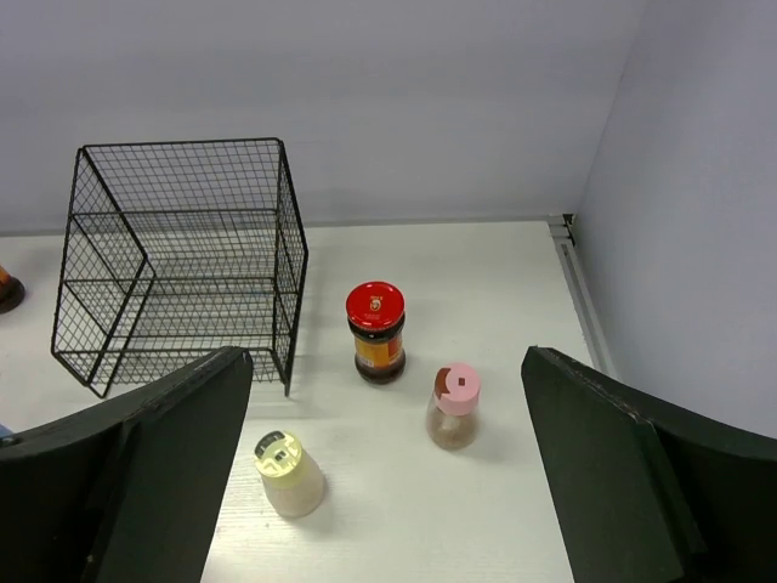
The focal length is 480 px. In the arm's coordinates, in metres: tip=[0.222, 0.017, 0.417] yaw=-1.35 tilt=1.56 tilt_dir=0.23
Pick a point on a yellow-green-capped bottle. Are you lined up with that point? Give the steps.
Yellow-green-capped bottle: at (285, 471)
Going straight down, the gripper lands: below the image
Gap right in the image ≈ -0.108 m
Gap up in the image ≈ 0.076 m
Image right, in the arm's axes = (cos(yaw), sin(yaw)) = (cos(-1.35), sin(-1.35)) = (0.219, -0.976)
Image up, in the arm's axes = (-sin(yaw), cos(yaw)) = (0.976, 0.219)
Move = gap right × image right + gap up × image up = -0.108 × (0.219, -0.976) + 0.076 × (0.976, 0.219) = (0.051, 0.122) m
Goal = tip + move = (0.222, 0.017) + (0.051, 0.122) = (0.273, 0.139) m
Distance to move = √(0.051² + 0.122²) = 0.132 m
Lined up (within 0.02 m)? 0.132 ≥ 0.02, so no
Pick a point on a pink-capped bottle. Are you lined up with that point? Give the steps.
Pink-capped bottle: at (453, 408)
Going straight down, the gripper lands: below the image
Gap right in the image ≈ 0.054 m
Gap up in the image ≈ 0.147 m
Image right, in the arm's axes = (cos(yaw), sin(yaw)) = (cos(-1.35), sin(-1.35)) = (0.219, -0.976)
Image up, in the arm's axes = (-sin(yaw), cos(yaw)) = (0.976, 0.219)
Move = gap right × image right + gap up × image up = 0.054 × (0.219, -0.976) + 0.147 × (0.976, 0.219) = (0.155, -0.021) m
Goal = tip + move = (0.222, 0.017) + (0.155, -0.021) = (0.377, -0.004) m
Distance to move = √(0.155² + (-0.021)²) = 0.156 m
Lined up (within 0.02 m)? 0.156 ≥ 0.02, so no
